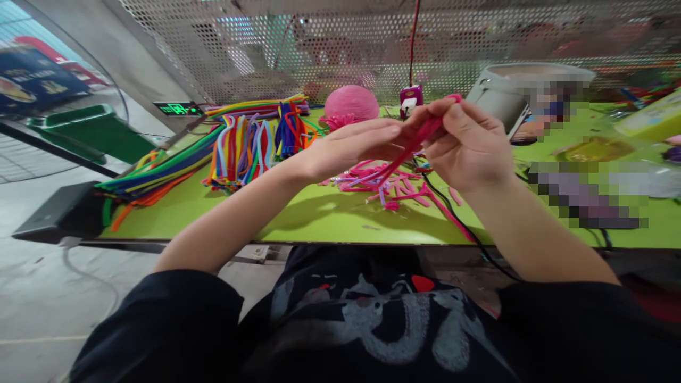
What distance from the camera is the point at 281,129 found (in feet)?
1.408

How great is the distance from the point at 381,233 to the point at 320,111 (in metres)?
0.576

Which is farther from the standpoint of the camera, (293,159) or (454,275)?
(454,275)

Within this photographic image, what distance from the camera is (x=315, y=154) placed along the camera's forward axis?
0.156m

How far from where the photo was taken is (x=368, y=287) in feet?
0.899

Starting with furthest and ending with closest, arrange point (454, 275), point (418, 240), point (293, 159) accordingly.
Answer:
point (454, 275) > point (418, 240) > point (293, 159)

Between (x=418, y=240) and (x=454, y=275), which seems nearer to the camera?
(x=418, y=240)

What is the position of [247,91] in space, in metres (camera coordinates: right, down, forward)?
(-0.373, -0.519, 0.648)

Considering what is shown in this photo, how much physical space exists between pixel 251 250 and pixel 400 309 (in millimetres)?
1107

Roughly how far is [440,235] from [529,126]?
38.7cm

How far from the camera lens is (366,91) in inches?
16.51

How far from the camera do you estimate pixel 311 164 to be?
0.510ft

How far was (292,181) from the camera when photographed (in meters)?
0.169

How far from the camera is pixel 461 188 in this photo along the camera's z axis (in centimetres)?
19.2

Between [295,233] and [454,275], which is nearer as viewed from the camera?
[295,233]

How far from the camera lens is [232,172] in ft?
1.026

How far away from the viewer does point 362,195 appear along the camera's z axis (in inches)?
12.37

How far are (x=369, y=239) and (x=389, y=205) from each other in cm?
8.1

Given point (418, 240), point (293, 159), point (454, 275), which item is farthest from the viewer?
point (454, 275)

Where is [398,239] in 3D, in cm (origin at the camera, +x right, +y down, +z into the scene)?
(8.3, 9.4, 25.4)

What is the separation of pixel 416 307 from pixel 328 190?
0.248 m

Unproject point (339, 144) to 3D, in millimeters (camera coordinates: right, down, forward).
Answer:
(-4, -57, 149)

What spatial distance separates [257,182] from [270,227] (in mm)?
134
